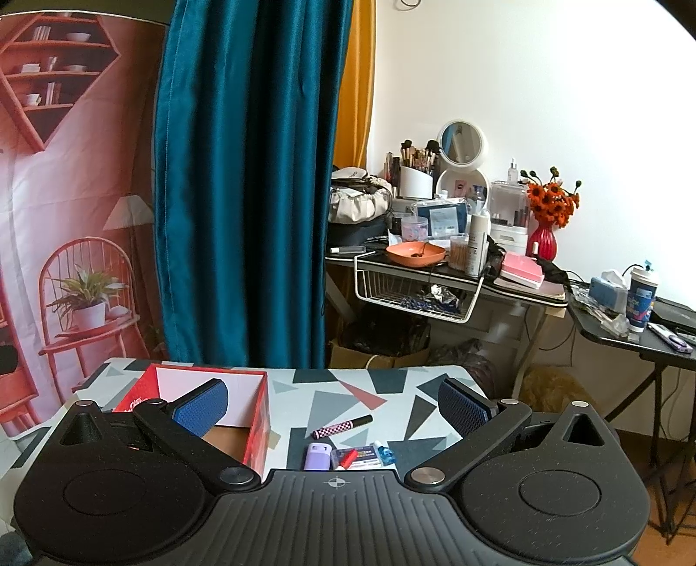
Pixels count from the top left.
**Camera-to-lilac case at (318, 456) range? Answer in m.**
The lilac case at (318, 456) lies at roughly 0.510 metres from the camera.

**Work out how far the cluttered dressing table at (435, 244) is from the camera's viewpoint. Answer in m.**
The camera sees the cluttered dressing table at (435, 244) at a depth of 0.942 metres.

**Give me the depth of the spot at (483, 209). Answer in m.**
The distance between the lens and the spot at (483, 209) is 1.047 metres.

